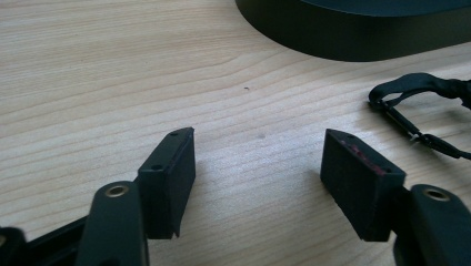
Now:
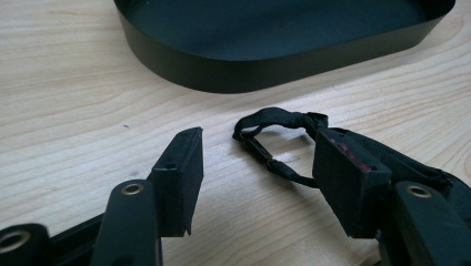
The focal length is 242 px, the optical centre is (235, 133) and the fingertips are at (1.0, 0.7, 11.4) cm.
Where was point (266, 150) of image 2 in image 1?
[410, 122]
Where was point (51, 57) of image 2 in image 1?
[168, 21]
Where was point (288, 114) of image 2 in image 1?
[443, 81]
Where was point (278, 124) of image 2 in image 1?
[431, 91]
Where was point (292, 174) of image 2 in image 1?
[457, 151]
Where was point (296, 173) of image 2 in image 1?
[458, 150]
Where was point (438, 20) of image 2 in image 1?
out of view
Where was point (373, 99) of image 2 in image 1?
out of view
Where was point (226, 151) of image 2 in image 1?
[358, 121]
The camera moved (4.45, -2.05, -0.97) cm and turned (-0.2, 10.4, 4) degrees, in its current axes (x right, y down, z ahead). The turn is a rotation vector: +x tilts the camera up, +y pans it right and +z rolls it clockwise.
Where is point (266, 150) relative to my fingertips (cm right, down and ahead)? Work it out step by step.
In image 1: (410, 122)
Lens distortion: small
Corrected for the turn = (410, 122) rotated by (0.2, -10.4, -4) degrees = (349, 113)
Parallax in x = 349 - 266 = 83 px
Pixels from centre = 349 - 235 = 114 px
Depth = (focal length * move right - pixels from centre * move ahead) / parallax = (242 * 4.45 - 114 * (-0.97)) / 83 = (1076.9 - (-110.58)) / 83 = 1187.48 / 83 = 14.3 cm
Right of the camera = (x - centre x) * depth / focal length = (266 - 235) * 14.3 / 242 = 1.8 cm
Down from the camera = (y - centre y) * depth / focal length = (150 - 133) * 14.3 / 242 = 1.0 cm
From the fingertips = (right, down, depth) - fingertips = (1.8, 1.0, 14.3) - (1.0, 0.7, 11.4) = (0.8, 0.3, 2.9) cm
Between the fingers? no
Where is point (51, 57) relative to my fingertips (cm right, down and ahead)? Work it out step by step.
In image 1: (168, 21)
Lens distortion: small
Corrected for the turn = (168, 21) rotated by (0.2, -10.4, -4) degrees = (109, 19)
Parallax in x = 109 - 51 = 58 px
Pixels from centre = 109 - 235 = -126 px
Depth = (focal length * move right - pixels from centre * move ahead) / parallax = (242 * 4.45 - (-126) * (-0.97)) / 58 = (1076.9 - 122.22) / 58 = 954.68 / 58 = 16.5 cm
Right of the camera: about -12.7 cm
Down from the camera: about -5.3 cm
From the fingertips = (right, down, depth) - fingertips = (-12.7, -5.3, 16.5) - (1.0, 0.7, 11.4) = (-13.7, -6.0, 5.1) cm
Between the fingers? no
